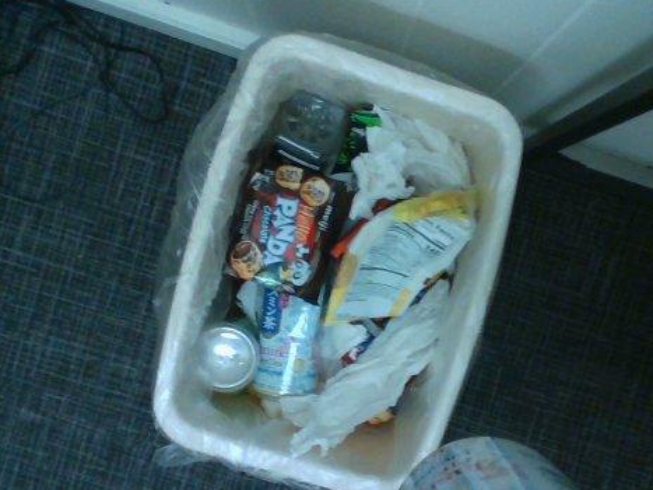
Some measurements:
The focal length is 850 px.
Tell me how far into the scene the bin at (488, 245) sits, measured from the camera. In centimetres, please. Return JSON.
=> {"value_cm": 57}
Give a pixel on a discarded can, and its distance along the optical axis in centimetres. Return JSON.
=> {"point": [227, 356], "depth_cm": 63}
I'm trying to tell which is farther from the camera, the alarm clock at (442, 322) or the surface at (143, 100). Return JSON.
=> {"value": null}
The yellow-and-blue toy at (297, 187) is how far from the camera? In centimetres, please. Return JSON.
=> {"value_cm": null}
